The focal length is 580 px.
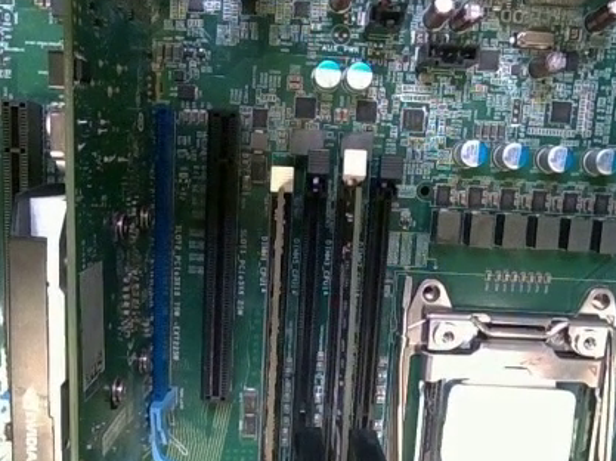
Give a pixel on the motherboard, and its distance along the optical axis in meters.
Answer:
(529,129), 0.184 meters

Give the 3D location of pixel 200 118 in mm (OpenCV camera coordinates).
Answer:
(-33, -34, 180)

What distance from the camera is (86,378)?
0.12 meters

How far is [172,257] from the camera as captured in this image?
184 millimetres

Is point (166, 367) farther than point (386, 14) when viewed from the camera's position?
Yes

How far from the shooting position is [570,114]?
18.4 cm

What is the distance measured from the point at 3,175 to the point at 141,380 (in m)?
0.08

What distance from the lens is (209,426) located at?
0.19 metres

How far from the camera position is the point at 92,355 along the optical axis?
0.12 meters

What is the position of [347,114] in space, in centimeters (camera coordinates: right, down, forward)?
(1.2, -3.5, 18.1)

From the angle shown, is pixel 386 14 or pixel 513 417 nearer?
pixel 386 14

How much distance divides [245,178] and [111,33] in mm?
64

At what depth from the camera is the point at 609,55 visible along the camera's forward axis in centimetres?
18.4

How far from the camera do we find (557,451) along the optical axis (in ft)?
0.61

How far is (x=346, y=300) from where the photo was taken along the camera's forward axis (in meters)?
0.18

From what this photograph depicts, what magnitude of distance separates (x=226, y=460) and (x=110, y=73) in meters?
0.13

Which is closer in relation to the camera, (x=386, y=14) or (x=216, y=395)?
(x=386, y=14)

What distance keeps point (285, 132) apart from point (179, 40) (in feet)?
0.14
